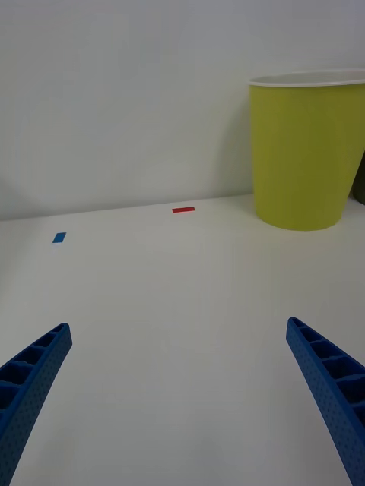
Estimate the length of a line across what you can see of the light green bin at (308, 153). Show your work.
Real size: about 27.9 cm
Opposite edges: (307, 74), (307, 230)
Size in the image = 230 - 74 = 156 px
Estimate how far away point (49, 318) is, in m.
0.377
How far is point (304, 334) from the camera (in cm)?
14.4
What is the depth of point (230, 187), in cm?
65.9
